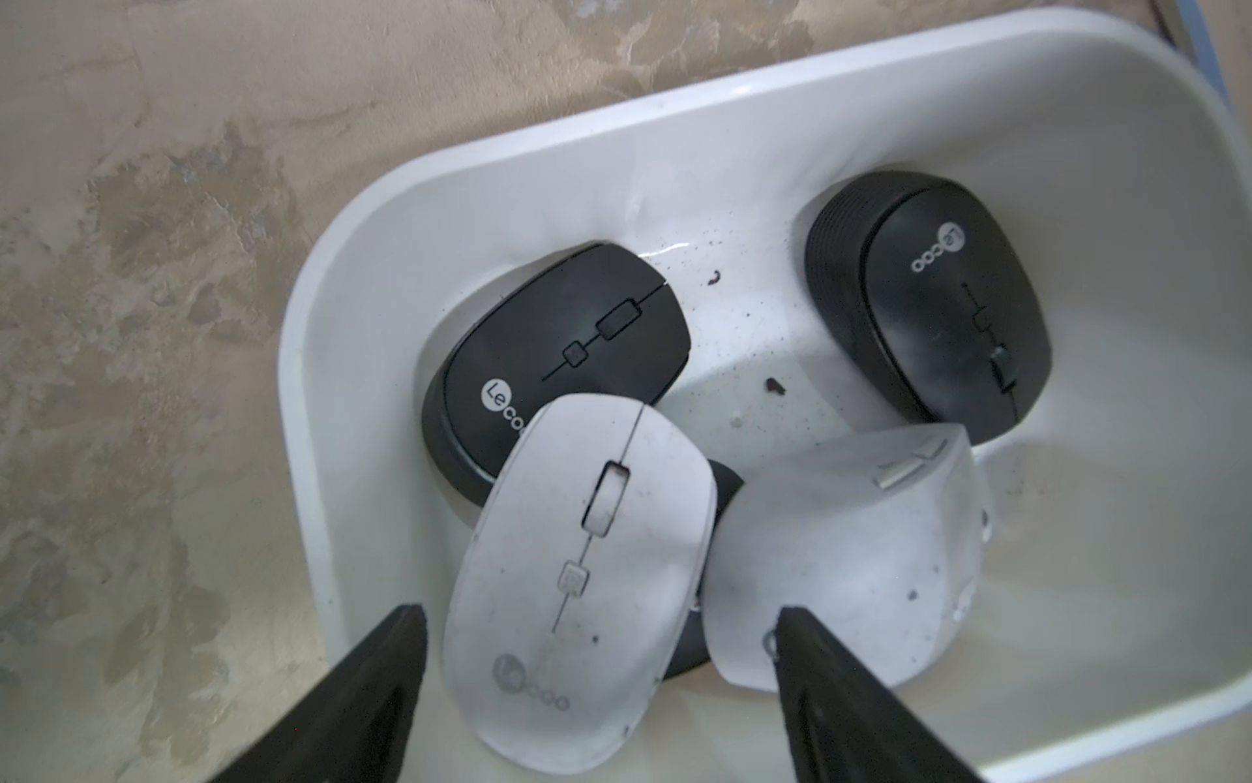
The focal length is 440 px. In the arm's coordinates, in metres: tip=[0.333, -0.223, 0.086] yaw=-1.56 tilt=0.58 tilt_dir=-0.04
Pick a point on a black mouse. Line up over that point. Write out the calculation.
Black mouse: pixel (563, 339)
Spot straight below the gripper: (606, 611)
Offset right in the image ~ -0.012 m
Offset up in the image ~ 0.067 m
Image right, in the arm's axes = (cos(yaw), sin(yaw)) = (cos(-1.56), sin(-1.56)) = (0.011, -1.000)
Image up, in the arm's axes = (-sin(yaw), cos(yaw)) = (1.000, 0.011)
Move = offset right * image right + offset up * image up = -0.012 * (0.011, -1.000) + 0.067 * (1.000, 0.011) = (0.067, 0.013) m
New position = tip + move = (0.333, -0.223) + (0.067, 0.013) = (0.400, -0.210) m
Distance to move = sqrt(0.067**2 + 0.013**2) = 0.068 m
Lined up before moving (within 0.02 m)? 0.068 >= 0.02, so no
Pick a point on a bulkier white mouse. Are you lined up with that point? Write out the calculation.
Bulkier white mouse: pixel (848, 556)
Spot straight below the gripper: (606, 611)
Offset right in the image ~ 0.063 m
Offset up in the image ~ 0.009 m
Image right, in the arm's axes = (cos(yaw), sin(yaw)) = (cos(-1.56), sin(-1.56)) = (0.011, -1.000)
Image up, in the arm's axes = (-sin(yaw), cos(yaw)) = (1.000, 0.011)
Move = offset right * image right + offset up * image up = 0.063 * (0.011, -1.000) + 0.009 * (1.000, 0.011) = (0.010, -0.063) m
New position = tip + move = (0.333, -0.223) + (0.010, -0.063) = (0.343, -0.286) m
Distance to move = sqrt(0.010**2 + (-0.063)**2) = 0.064 m
Lined up (within 0.02 m)? 0.064 >= 0.02, so no
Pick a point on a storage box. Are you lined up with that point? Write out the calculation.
Storage box: pixel (298, 407)
Spot straight below the gripper: (606, 611)
Offset right in the image ~ -0.068 m
Offset up in the image ~ 0.045 m
Image right, in the arm's axes = (cos(yaw), sin(yaw)) = (cos(-1.56), sin(-1.56)) = (0.011, -1.000)
Image up, in the arm's axes = (-sin(yaw), cos(yaw)) = (1.000, 0.011)
Move = offset right * image right + offset up * image up = -0.068 * (0.011, -1.000) + 0.045 * (1.000, 0.011) = (0.044, 0.068) m
New position = tip + move = (0.333, -0.223) + (0.044, 0.068) = (0.377, -0.155) m
Distance to move = sqrt(0.044**2 + 0.068**2) = 0.081 m
Lined up (within 0.02 m)? 0.081 >= 0.02, so no
